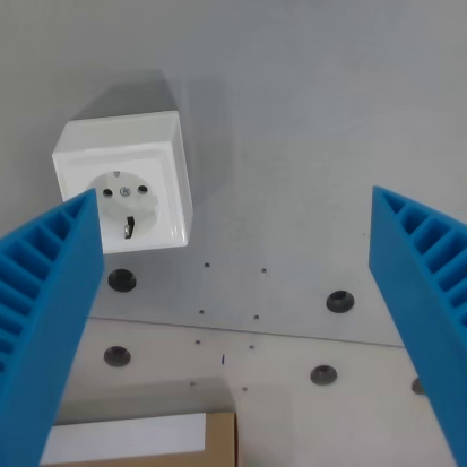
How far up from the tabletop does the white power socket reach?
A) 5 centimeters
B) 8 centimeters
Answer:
A
